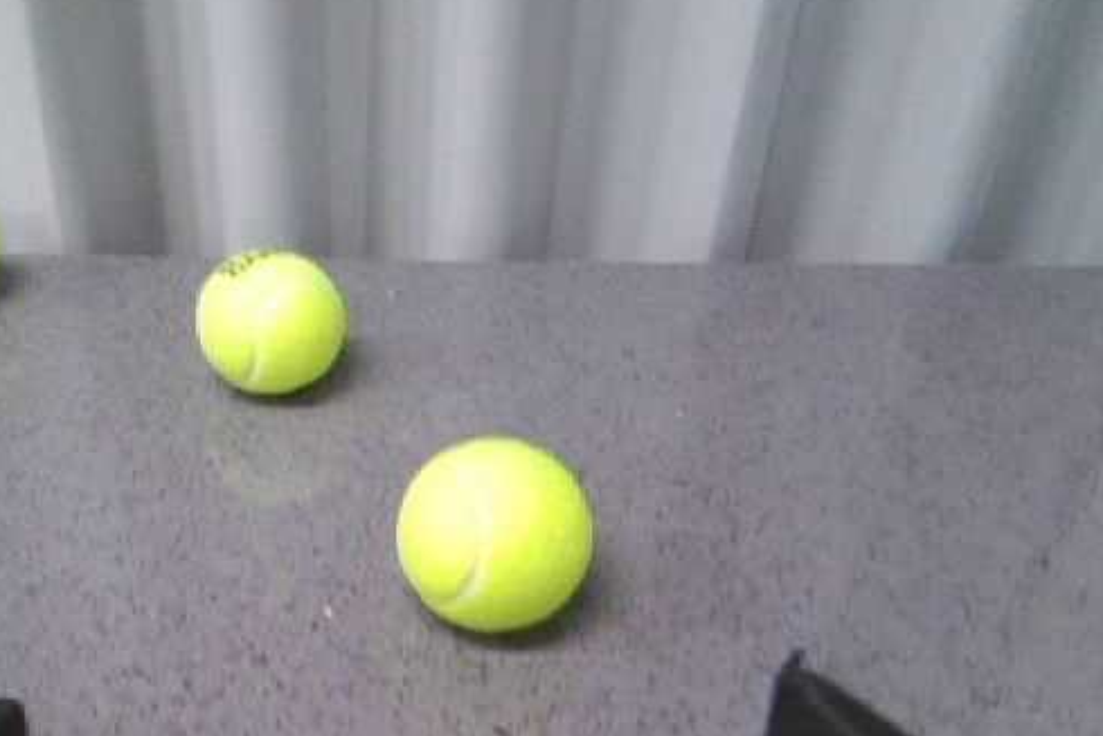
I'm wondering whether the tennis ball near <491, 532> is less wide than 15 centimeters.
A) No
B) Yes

B

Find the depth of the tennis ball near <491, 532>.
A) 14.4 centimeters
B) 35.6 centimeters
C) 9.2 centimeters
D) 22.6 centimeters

B

